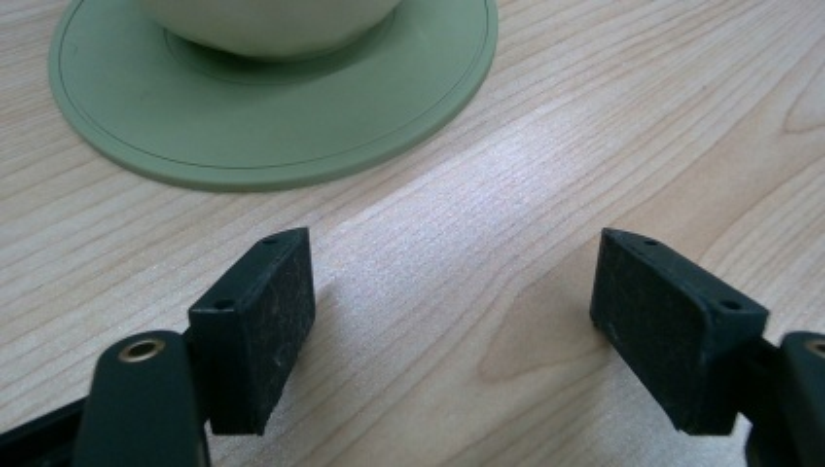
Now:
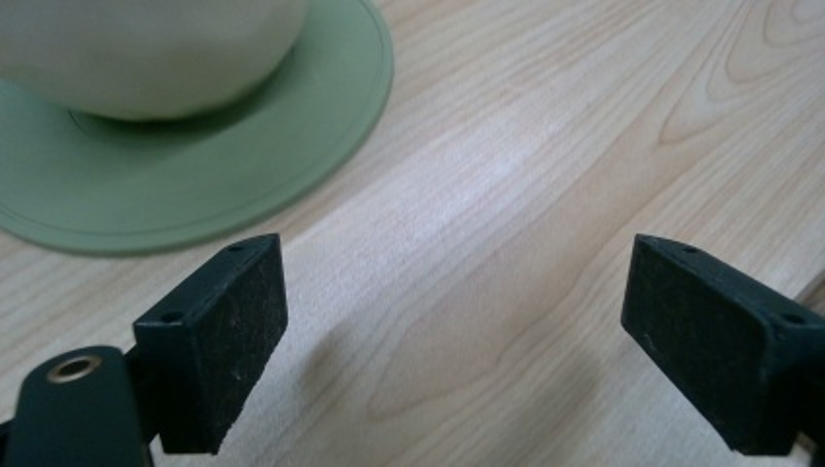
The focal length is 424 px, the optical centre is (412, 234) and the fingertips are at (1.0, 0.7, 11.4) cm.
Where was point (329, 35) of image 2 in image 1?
out of view
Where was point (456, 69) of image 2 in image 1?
[562, 39]
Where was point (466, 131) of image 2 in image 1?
[574, 101]
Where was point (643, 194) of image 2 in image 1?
[769, 181]
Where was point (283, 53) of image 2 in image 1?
[391, 6]
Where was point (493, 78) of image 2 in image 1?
[601, 52]
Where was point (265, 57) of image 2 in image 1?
[374, 7]
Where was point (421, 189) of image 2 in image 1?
[530, 154]
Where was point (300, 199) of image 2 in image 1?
[404, 151]
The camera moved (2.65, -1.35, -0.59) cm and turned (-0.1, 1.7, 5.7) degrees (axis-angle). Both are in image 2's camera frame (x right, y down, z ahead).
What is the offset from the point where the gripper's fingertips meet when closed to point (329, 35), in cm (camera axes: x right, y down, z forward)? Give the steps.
Same point in image 1: out of view, so can't triangulate
Estimated depth: about 16.8 cm
Right of the camera = (x - centre x) * depth / focal length = (329 - 412) * 16.8 / 424 = -3.3 cm
Down from the camera = (y - centre y) * depth / focal length = (35 - 234) * 16.8 / 424 = -7.9 cm
From the fingertips = (right, down, depth) - fingertips = (-3.3, -7.9, 16.8) - (1.0, 0.7, 11.4) = (-4.3, -8.6, 5.4) cm
Between the fingers? no
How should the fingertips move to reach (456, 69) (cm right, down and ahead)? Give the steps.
Same point in image 1: (562, 39)
Lens distortion: small
With the camera's turn undone = (562, 39) rotated by (0.1, -1.7, -5.7) degrees = (528, 27)
Parallax in x = 528 - 456 = 72 px
Pixels from centre = 528 - 412 = 116 px
Depth = (focal length * move right - pixels from centre * move ahead) / parallax = (424 * 2.65 - 116 * (-0.59)) / 72 = (1123.6 - (-68.44)) / 72 = 1192.04 / 72 = 16.6 cm
Right of the camera = (x - centre x) * depth / focal length = (456 - 412) * 16.6 / 424 = 1.7 cm
Down from the camera = (y - centre y) * depth / focal length = (69 - 234) * 16.6 / 424 = -6.5 cm
From the fingertips = (right, down, depth) - fingertips = (1.7, -6.5, 16.6) - (1.0, 0.7, 11.4) = (0.7, -7.2, 5.2) cm
Between the fingers? no
